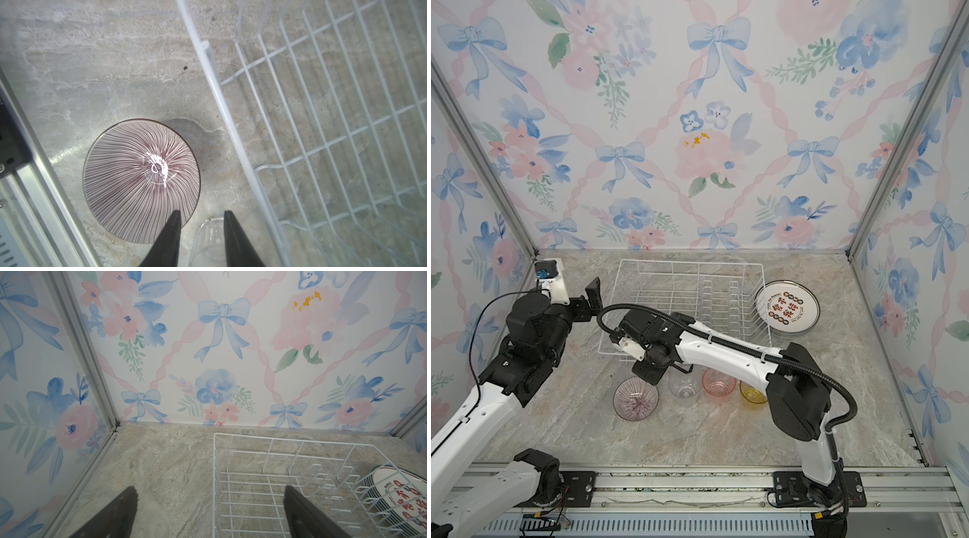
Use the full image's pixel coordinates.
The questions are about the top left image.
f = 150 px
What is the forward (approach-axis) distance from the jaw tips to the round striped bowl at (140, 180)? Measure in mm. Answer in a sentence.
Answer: The remaining forward travel before the fingers are even with the round striped bowl at (140, 180) is 72 mm.
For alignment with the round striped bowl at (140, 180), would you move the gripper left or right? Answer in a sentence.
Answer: Relative to my fingers, the round striped bowl at (140, 180) is on my left.
